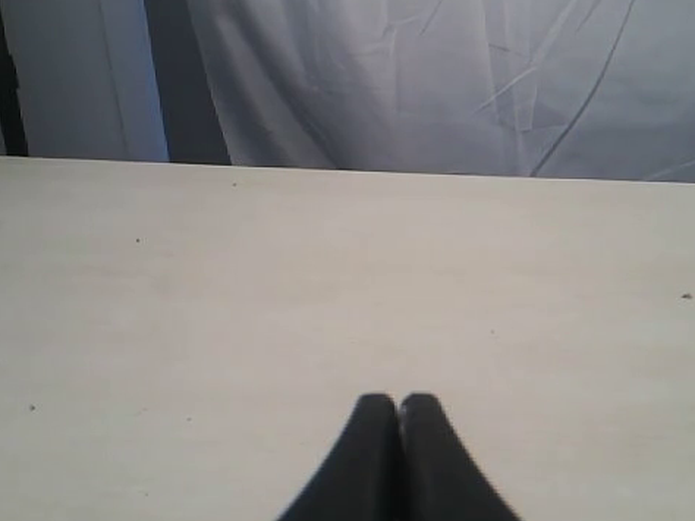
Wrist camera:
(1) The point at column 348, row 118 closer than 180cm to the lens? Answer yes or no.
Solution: yes
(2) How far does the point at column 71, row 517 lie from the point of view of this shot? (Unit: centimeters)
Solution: 34.5cm
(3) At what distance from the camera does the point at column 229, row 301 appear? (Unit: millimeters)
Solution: 498mm
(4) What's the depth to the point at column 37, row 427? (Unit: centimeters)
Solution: 39.6cm
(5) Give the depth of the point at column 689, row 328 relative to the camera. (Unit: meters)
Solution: 0.463m
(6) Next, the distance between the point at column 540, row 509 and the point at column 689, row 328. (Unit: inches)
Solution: 7.7in
